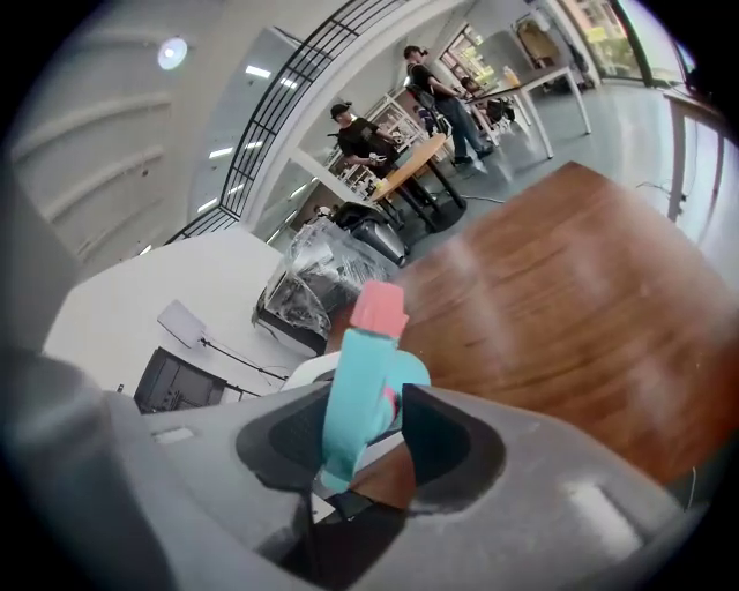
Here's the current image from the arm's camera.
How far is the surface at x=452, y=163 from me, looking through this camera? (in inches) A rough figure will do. 91 inches
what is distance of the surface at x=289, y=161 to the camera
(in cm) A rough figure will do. 287 centimetres
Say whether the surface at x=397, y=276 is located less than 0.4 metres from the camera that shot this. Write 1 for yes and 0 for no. 0
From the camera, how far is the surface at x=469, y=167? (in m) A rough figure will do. 1.90 metres
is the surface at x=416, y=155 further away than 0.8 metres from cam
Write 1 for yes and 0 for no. 1
